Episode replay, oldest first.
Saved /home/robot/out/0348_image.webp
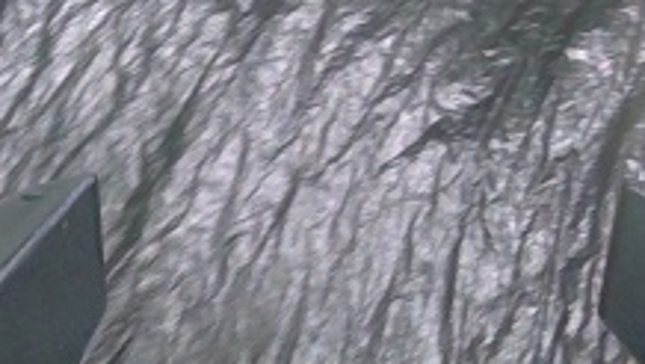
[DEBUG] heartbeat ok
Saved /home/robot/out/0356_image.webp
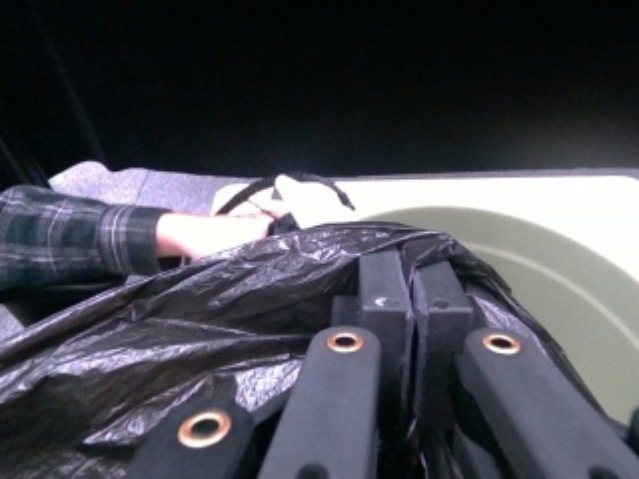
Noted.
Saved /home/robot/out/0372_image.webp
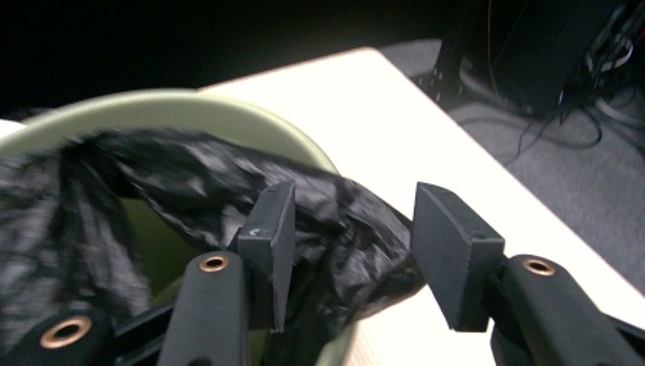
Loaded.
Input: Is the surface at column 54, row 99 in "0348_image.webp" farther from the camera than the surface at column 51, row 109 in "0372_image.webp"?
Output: no
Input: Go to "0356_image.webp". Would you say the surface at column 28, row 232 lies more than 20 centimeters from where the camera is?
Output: yes
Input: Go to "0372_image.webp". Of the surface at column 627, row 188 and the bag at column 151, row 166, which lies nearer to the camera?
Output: the bag at column 151, row 166
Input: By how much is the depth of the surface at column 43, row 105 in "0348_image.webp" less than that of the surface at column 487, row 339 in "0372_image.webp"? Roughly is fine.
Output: 15 centimeters
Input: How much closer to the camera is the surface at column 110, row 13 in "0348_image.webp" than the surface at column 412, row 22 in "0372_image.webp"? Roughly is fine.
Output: 124 centimeters
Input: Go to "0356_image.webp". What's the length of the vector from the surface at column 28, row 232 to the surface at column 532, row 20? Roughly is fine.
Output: about 113 centimeters
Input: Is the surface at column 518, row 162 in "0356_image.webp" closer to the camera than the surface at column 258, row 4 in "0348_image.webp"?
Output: no
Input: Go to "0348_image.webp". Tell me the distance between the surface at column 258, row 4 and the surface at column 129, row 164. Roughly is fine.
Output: about 6 centimeters
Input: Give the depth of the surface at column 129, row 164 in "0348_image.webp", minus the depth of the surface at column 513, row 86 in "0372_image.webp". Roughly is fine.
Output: -133 centimeters
